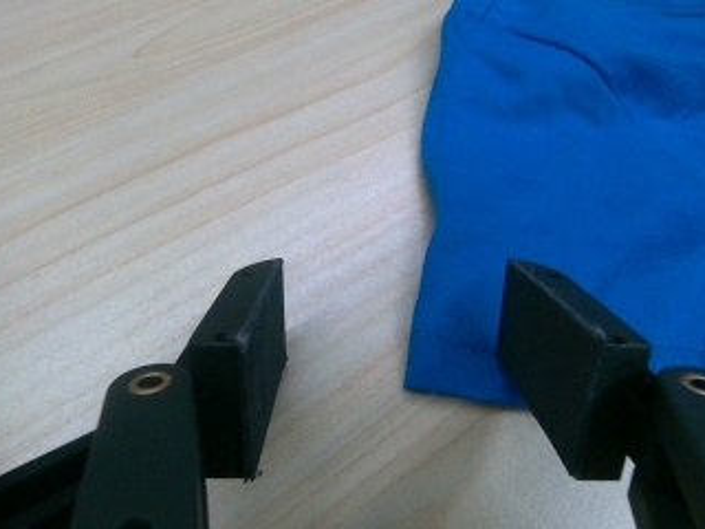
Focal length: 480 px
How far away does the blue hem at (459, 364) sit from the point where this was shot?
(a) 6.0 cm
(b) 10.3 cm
b
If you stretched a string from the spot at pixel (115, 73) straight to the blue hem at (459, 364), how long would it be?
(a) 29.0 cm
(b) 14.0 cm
b
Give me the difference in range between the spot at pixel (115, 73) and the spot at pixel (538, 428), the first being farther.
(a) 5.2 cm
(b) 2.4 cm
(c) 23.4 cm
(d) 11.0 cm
a
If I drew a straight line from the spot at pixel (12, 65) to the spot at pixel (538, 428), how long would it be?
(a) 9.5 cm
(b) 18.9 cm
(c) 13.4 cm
b
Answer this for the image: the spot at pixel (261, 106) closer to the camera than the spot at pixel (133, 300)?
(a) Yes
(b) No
b
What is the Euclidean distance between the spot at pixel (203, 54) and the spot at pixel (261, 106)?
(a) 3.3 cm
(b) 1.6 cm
a
